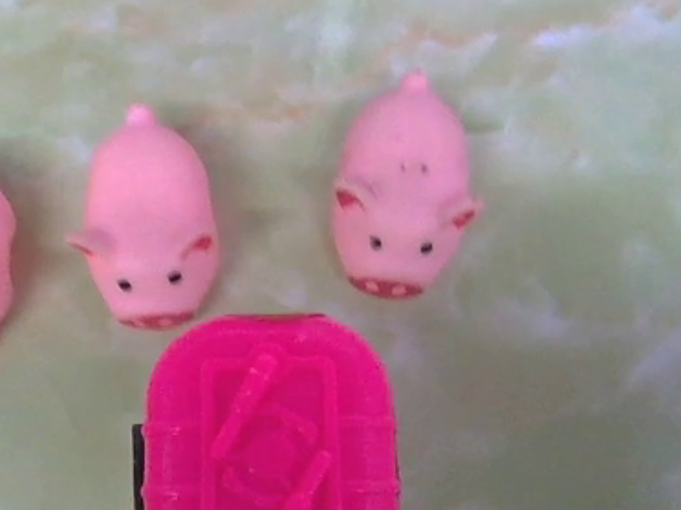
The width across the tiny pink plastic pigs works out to 0.034 meters.
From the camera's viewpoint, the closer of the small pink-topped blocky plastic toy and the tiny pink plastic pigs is the small pink-topped blocky plastic toy.
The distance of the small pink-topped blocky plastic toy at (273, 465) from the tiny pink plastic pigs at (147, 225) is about 0.099 meters.
